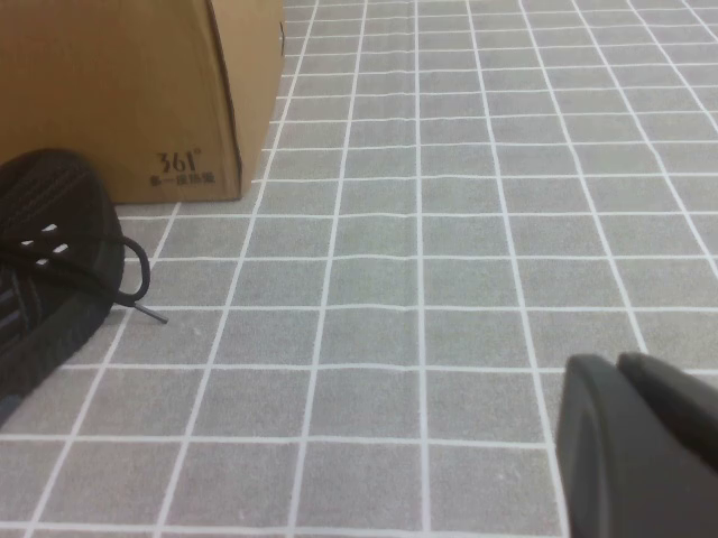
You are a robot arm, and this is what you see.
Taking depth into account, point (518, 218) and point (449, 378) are 129 millimetres apart.
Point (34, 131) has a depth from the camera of 379 millimetres.
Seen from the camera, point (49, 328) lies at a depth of 302 millimetres.
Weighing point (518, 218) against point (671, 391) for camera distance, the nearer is point (671, 391).
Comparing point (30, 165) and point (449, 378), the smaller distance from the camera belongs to point (449, 378).
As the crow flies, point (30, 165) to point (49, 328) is 117 millimetres.
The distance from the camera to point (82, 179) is 365 millimetres.
